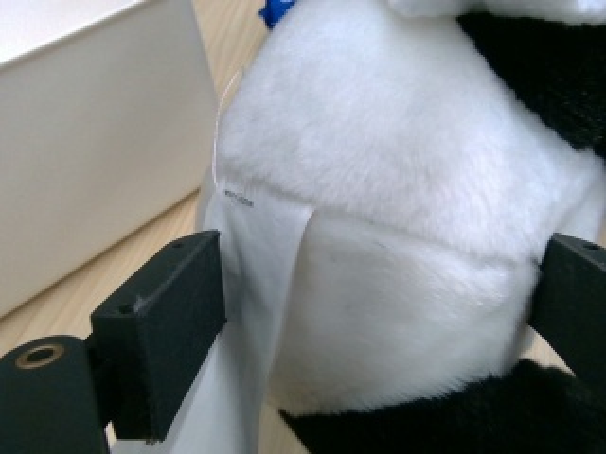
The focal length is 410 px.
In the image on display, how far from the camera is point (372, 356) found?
0.111 metres

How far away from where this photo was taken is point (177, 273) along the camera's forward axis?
0.264ft

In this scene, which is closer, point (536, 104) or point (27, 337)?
point (536, 104)

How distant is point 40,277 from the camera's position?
0.266 metres

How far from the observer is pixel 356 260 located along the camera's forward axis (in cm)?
10.2

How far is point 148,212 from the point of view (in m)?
0.292

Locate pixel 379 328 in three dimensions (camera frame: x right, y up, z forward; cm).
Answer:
(2.0, -2.6, 10.5)

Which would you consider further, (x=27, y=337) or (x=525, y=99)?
(x=27, y=337)

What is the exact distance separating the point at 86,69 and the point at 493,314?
0.661ft

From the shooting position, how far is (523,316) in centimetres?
8.9

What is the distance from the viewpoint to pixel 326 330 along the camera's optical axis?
0.373 ft

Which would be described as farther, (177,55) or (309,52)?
(177,55)

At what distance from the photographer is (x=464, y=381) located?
10.1 centimetres

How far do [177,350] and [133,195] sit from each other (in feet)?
0.706

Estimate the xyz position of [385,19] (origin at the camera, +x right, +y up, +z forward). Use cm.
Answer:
(2.3, 5.7, 11.2)

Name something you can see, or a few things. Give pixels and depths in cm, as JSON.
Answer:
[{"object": "smooth white fabric label", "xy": [256, 284], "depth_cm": 10.5}]

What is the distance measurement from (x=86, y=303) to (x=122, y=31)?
172 millimetres
